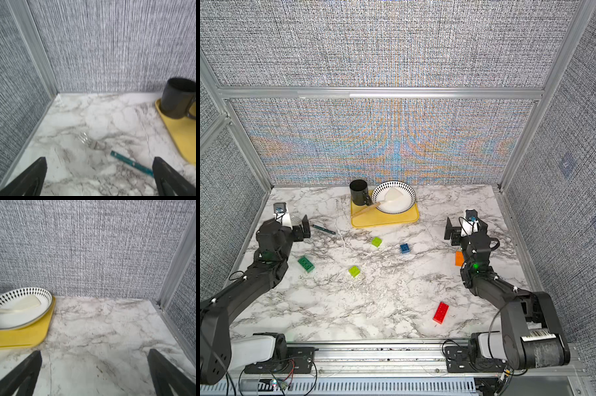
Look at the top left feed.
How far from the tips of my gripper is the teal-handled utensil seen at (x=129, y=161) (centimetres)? 19.5
